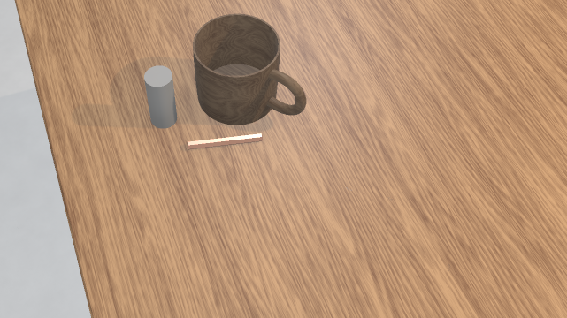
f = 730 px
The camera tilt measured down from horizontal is 55 deg.
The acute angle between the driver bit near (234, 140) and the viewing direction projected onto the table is 76 deg.
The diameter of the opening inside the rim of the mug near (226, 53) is 0.08 metres.
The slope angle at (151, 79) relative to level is 1 deg.
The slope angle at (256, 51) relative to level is 89 deg.
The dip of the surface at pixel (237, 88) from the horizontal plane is 90 deg.
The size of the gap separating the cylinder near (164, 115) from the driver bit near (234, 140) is 0.03 metres.
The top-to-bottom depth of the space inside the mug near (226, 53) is 0.07 metres.
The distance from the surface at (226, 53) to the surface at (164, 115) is 0.10 metres.
